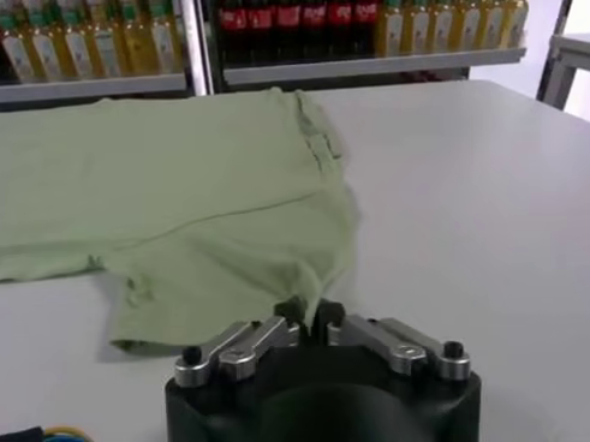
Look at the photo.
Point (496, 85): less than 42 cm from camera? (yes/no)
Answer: no
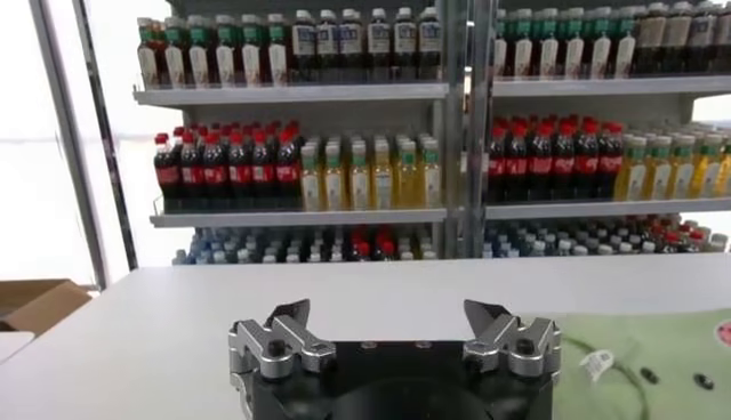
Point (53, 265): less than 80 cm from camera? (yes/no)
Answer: no
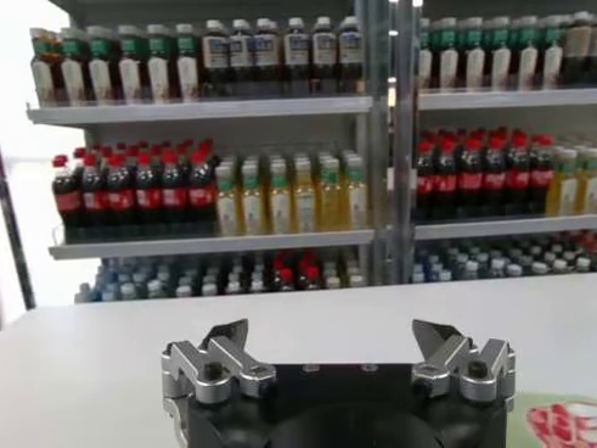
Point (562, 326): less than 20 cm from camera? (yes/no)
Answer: no
